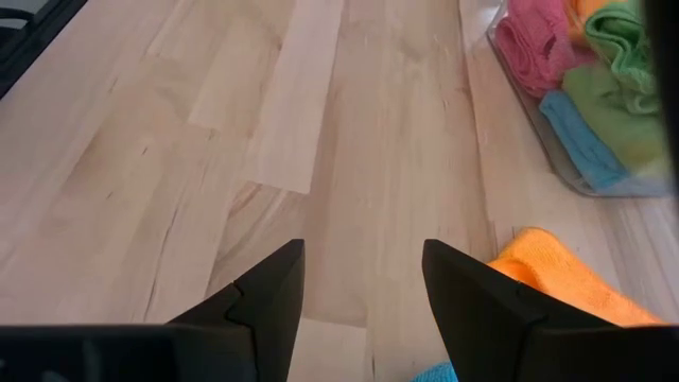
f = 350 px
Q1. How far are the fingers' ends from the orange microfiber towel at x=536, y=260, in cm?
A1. 18.5 cm

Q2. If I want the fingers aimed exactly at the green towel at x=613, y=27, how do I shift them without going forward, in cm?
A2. right by 20.5 cm, then up by 8.3 cm

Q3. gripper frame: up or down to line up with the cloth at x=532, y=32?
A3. up

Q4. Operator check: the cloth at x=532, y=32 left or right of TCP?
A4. right

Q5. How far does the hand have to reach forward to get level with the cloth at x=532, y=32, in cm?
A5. 25.4 cm

